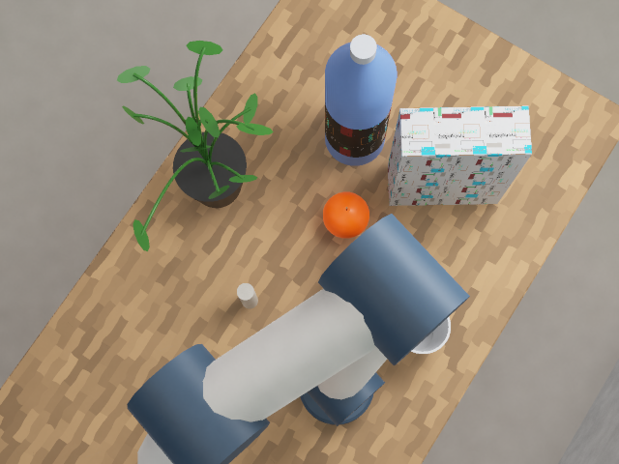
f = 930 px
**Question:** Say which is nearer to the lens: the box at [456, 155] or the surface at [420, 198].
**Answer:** the box at [456, 155]

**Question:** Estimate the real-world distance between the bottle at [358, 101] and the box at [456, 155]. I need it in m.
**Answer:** 0.13m

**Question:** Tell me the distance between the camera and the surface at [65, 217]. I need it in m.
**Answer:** 2.26m

